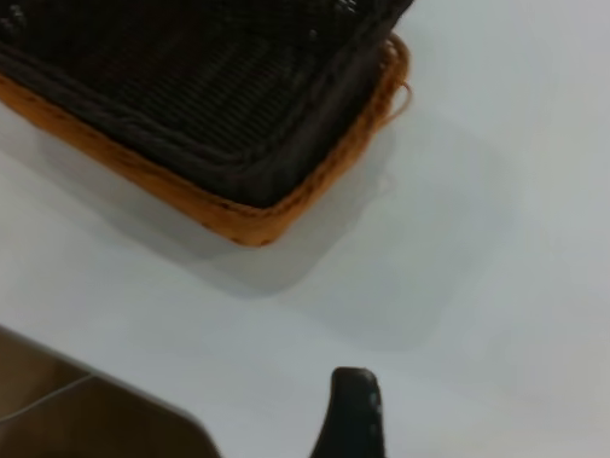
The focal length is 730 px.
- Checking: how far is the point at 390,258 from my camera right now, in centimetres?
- Approximately 54.0 cm.
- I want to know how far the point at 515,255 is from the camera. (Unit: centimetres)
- Approximately 54.5 cm.
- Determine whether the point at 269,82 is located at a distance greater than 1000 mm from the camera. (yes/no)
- No.
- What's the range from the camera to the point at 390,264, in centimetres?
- Approximately 53.7 cm.
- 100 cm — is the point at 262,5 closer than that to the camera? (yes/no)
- Yes.
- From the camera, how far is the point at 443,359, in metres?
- Approximately 0.502 m.
